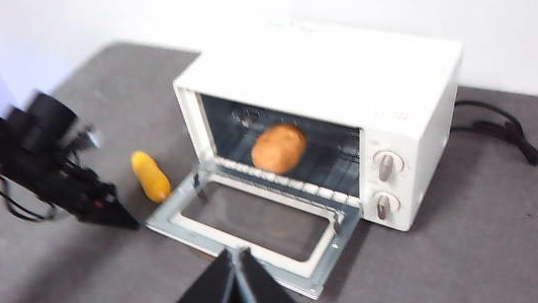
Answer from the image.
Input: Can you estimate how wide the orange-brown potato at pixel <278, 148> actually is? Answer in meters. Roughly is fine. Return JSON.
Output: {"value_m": 0.07}
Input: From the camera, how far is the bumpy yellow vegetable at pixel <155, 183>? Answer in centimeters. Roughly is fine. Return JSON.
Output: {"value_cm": 78}
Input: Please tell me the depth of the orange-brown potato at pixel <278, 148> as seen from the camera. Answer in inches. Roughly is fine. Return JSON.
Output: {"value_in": 26}
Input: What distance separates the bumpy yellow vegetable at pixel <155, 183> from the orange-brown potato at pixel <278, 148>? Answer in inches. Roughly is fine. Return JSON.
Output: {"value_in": 10}
